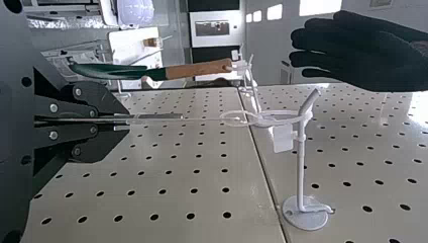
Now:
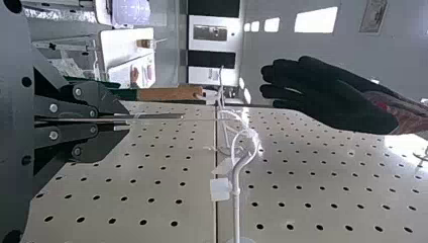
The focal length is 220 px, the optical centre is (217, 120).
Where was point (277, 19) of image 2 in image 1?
[279, 6]
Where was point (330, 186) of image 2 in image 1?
[378, 146]
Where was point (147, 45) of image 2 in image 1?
[154, 43]
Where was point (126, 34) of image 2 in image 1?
[133, 34]
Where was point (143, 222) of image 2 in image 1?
[194, 191]
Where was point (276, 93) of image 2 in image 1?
[306, 60]
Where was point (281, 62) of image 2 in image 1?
[313, 22]
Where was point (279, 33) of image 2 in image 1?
[283, 20]
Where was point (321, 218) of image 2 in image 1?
[378, 174]
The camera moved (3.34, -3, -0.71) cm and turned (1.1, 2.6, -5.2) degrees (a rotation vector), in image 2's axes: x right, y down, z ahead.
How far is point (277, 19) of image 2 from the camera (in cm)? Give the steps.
Match in image 1: (279, 6)
Lens distortion: small
With the camera's turn undone = (279, 6) rotated by (-1.1, -2.6, 5.2) degrees = (277, 18)
Disparity in y = 18 − 19 = -1 px, too small to triangulate
Depth ≈ 323.1 cm
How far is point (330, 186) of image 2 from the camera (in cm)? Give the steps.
Match in image 1: (378, 146)
Lens distortion: small
With the camera's turn undone = (378, 146) rotated by (-1.1, -2.6, 5.2) degrees = (361, 163)
Disparity in x = 361 − 330 = 31 px
Pixels from centre = 361 − 217 = 144 px
Depth = (focal length × move right − pixels from centre × move ahead) ÷ disparity = (220 × 3.34 − 144 × (-0.71)) ÷ 31 = (734.8 − (-102.24)) ÷ 31 = 837.04 ÷ 31 = 27.0 cm
